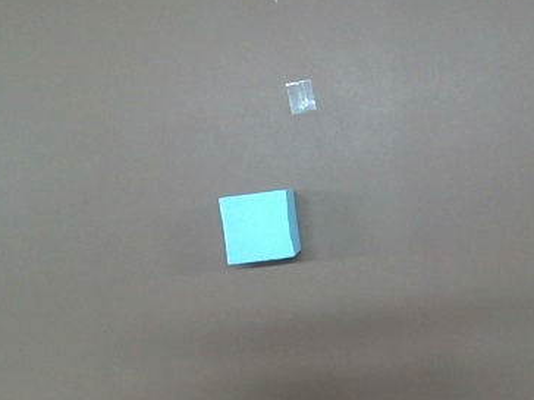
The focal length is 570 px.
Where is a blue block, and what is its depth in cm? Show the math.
Position in the image: (258, 230)
Edges: (256, 192), (265, 263)
Apparent size = √((265 - 256)² + (263 - 192)²) = 72 px
Actual size ≈ 6.3 cm
Distance = focal length · actual size / apparent size = 570 · 6.3 / 72 = 49.9 cm
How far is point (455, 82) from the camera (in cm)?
53.1
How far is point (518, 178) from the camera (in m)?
0.534
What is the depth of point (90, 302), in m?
0.568
